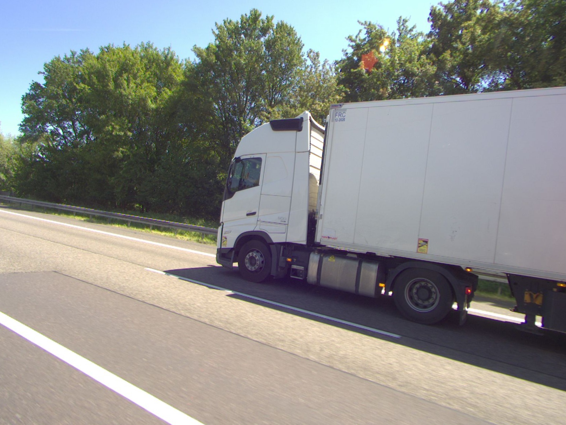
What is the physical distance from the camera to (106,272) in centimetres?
739

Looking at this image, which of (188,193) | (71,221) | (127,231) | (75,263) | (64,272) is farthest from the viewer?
(188,193)

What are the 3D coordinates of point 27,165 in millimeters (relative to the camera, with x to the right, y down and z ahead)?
(-26298, -4649, 35791)

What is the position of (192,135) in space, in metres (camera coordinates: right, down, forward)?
(-6.59, -5.34, 25.31)

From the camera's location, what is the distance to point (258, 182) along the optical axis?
27.2ft

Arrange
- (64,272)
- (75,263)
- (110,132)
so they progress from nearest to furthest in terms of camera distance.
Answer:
(64,272) → (75,263) → (110,132)

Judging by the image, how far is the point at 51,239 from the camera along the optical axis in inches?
453

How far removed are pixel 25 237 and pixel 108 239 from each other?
281cm

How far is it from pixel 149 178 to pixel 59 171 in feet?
42.9

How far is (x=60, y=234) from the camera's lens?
1346cm

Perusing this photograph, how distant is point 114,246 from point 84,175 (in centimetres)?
2180

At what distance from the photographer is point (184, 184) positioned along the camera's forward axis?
2494 cm

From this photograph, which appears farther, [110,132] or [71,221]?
[110,132]

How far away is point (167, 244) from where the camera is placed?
1438 centimetres

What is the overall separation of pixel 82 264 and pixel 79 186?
28.0m

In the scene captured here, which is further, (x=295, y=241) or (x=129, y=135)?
(x=129, y=135)

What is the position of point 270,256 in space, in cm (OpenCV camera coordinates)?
(-30, 98, 801)

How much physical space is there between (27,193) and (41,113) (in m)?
8.48

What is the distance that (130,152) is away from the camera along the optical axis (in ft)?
86.9

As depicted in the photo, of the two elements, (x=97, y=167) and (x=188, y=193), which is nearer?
(x=188, y=193)

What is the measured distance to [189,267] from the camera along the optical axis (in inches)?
369

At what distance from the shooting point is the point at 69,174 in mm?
31552

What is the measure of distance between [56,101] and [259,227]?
31002mm
